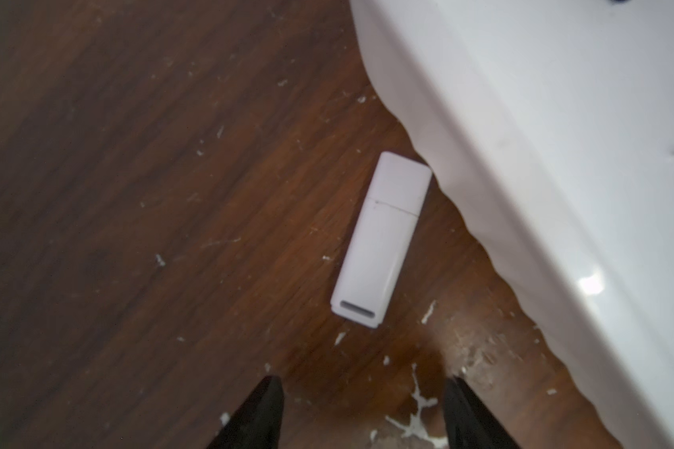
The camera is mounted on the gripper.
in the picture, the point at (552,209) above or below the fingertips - Above.
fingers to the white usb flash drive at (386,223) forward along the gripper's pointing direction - 0.9 inches.
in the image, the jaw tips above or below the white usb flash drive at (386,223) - Below.
